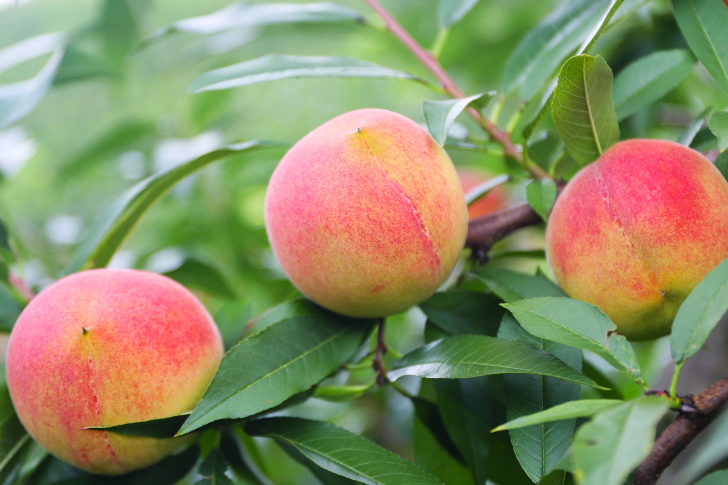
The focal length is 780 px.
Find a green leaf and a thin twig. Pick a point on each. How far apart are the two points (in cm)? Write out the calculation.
Green leaf: pixel (293, 69), depth: about 30.6 cm
Thin twig: pixel (380, 355), depth: about 29.9 cm
Offset across the image: about 11.6 cm
Depth offset = 30.6 - 29.9 = 0.7 cm
Total distance = sqrt(offset across the image^2 + depth offset^2) = sqrt(11.6^2 + 0.7^2) = 11.6 cm
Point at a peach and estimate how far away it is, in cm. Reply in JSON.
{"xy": [110, 365], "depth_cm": 25.7}
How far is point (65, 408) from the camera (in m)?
0.255
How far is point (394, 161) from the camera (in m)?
0.263
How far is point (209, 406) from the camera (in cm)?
24.7
